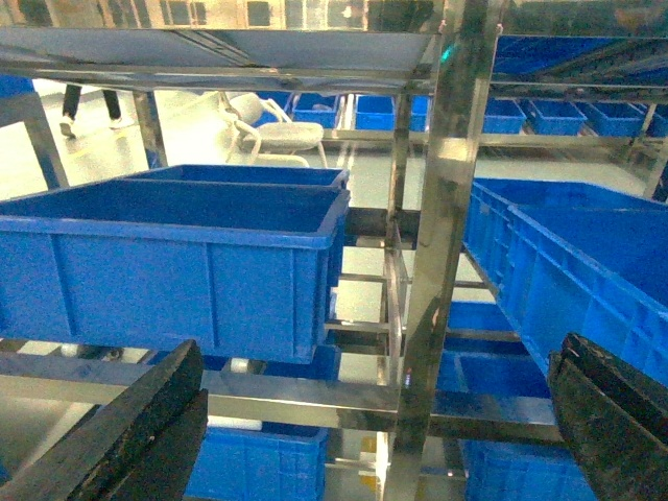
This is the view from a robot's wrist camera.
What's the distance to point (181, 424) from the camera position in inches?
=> It's 3.5in away.
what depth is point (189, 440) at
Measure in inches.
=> It's roughly 3.6in from the lens.
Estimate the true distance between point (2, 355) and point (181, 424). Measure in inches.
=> They're about 24.0in apart.
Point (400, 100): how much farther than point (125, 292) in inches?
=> Depth difference is 19.7in.
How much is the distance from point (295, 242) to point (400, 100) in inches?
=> About 27.2in.
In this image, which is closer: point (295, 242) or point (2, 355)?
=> Pretty sure it's point (295, 242).
